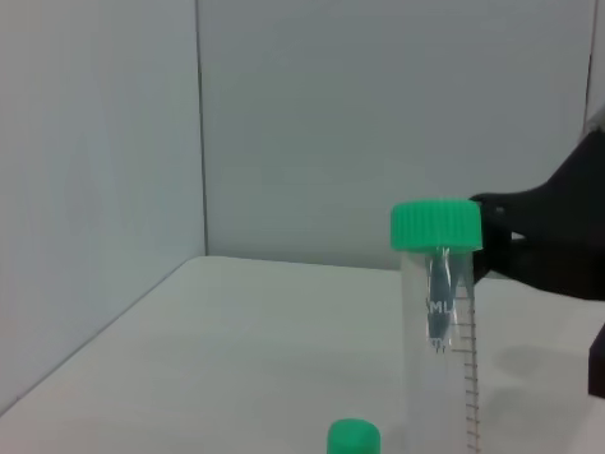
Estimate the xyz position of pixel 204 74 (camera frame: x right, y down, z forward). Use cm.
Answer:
(-10.1, -15.8, 80.0)

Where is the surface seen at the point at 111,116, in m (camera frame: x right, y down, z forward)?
(-0.159, -0.092, 0.638)

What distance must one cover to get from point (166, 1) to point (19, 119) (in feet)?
0.80

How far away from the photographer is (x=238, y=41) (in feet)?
2.57

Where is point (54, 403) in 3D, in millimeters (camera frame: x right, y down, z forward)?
(-179, 128, 555)

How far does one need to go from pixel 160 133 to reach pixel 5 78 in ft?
0.78

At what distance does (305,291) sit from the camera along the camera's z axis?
775 millimetres

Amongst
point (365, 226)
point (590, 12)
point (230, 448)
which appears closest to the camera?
point (230, 448)

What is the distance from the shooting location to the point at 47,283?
1.894ft

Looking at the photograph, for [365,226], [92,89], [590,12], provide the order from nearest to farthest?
[92,89]
[590,12]
[365,226]

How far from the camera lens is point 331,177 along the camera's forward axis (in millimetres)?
812

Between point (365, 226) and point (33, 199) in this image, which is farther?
point (365, 226)

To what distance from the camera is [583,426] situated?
1.791 feet

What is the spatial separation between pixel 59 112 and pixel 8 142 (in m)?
0.06

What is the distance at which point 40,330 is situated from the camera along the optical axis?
57.5cm

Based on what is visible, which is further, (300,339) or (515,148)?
(515,148)

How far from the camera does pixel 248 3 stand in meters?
0.77

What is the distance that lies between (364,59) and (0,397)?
0.45 metres

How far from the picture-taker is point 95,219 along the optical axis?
2.078 feet

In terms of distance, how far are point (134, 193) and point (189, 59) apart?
16.2cm

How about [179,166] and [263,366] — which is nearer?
[263,366]

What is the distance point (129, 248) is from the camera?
0.70m

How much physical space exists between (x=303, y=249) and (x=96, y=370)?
30.3 cm
